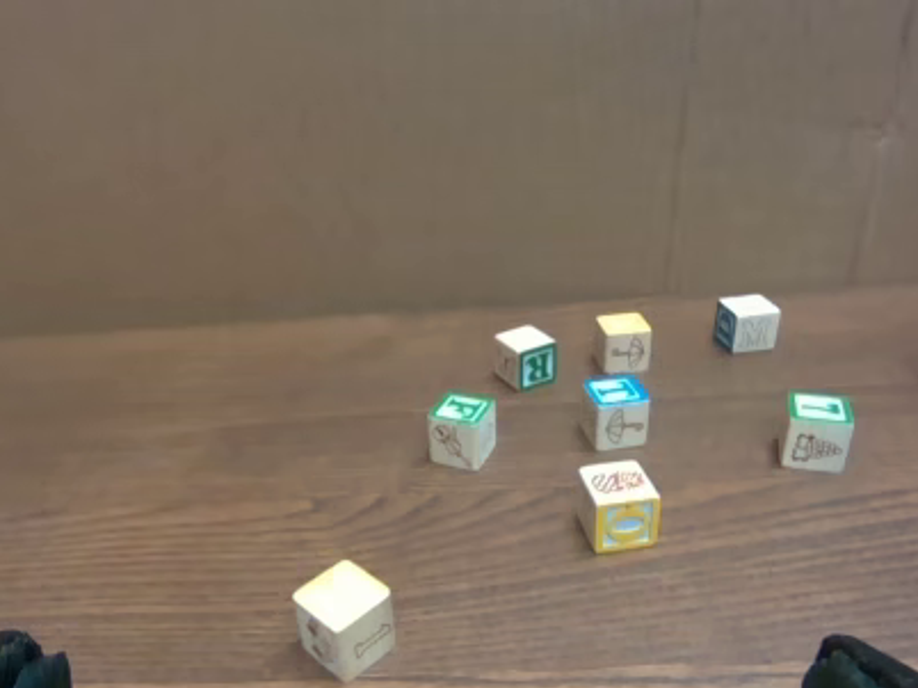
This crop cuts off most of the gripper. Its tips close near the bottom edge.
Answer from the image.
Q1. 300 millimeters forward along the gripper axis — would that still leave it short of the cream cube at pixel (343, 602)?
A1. No

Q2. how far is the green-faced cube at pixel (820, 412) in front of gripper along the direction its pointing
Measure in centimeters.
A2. 27.6 centimeters

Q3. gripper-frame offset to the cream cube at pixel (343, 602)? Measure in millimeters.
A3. Left: 26 millimeters, down: 125 millimeters and forward: 163 millimeters

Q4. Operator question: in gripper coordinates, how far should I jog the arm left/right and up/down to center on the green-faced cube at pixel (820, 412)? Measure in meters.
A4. Right: 0.215 meters and down: 0.096 meters

